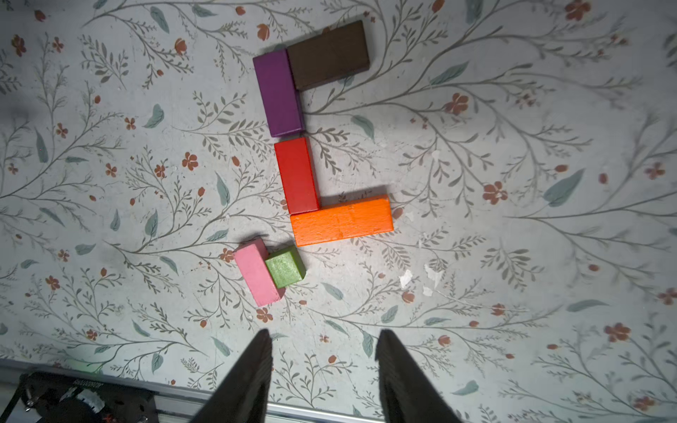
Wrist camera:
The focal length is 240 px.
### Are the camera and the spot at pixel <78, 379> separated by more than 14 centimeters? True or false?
true

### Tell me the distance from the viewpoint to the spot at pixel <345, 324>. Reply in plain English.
About 24.9 centimeters.

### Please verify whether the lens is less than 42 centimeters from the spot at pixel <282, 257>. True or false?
true

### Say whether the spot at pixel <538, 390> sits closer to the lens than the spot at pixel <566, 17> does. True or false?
false

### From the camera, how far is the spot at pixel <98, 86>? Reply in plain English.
23.0 centimeters.

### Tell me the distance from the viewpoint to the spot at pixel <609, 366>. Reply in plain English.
Around 21.7 centimeters.

